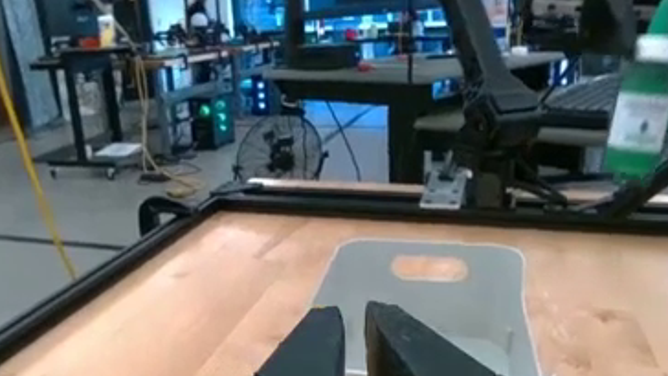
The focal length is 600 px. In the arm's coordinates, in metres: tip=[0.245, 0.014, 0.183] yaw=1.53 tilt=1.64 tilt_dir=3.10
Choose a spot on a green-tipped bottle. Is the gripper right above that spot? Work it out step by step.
Green-tipped bottle: pixel (641, 120)
Going straight down, the gripper lands: below the image
Offset right in the image ≈ 0.223 m
Offset up in the image ≈ 0.302 m
Image right, in the arm's axes = (cos(yaw), sin(yaw)) = (cos(1.53), sin(1.53)) = (0.041, 0.999)
Image up, in the arm's axes = (-sin(yaw), cos(yaw)) = (-0.999, 0.041)
Move = offset right * image right + offset up * image up = 0.223 * (0.041, 0.999) + 0.302 * (-0.999, 0.041) = (-0.293, 0.235) m
Goal = tip + move = (0.245, 0.014) + (-0.293, 0.235) = (-0.048, 0.249) m
Distance to move = sqrt((-0.293)^2 + 0.235^2) = 0.376 m
Lined up (within 0.02 m)? 0.376 >= 0.02, so no
